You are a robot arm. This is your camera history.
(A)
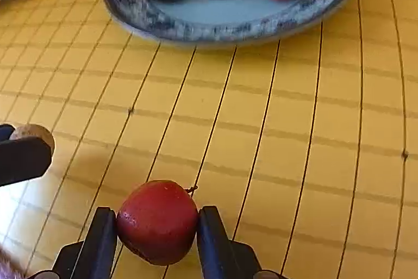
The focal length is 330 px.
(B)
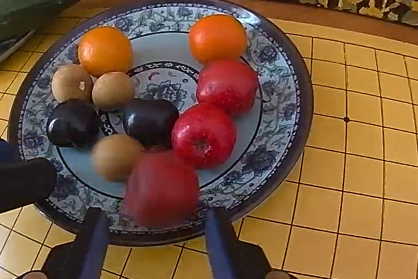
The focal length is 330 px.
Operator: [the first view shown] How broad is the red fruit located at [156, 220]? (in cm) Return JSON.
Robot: {"estimate_cm": 2.8}
